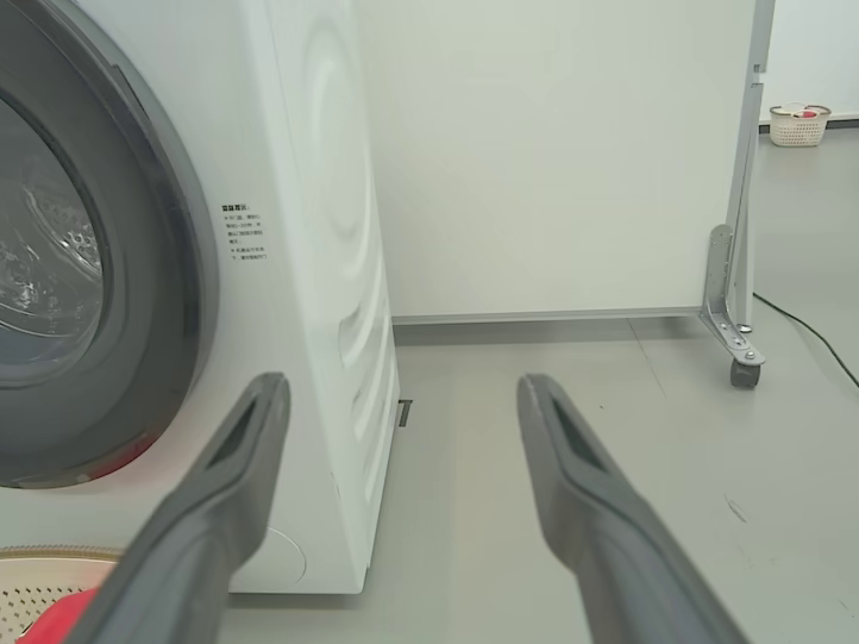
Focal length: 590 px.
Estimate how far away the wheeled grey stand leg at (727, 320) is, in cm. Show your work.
Real size ≈ 23.2 cm
Edges: (710, 246), (743, 387)
Apparent size = √((743 − 710)² + (387 − 246)²) = 145 px
Distance from the camera = focal length × real size / apparent size = 590 × 23.2 / 145 = 94.4 cm
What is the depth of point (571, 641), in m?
0.561
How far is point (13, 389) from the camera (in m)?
0.520
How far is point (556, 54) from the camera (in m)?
0.833
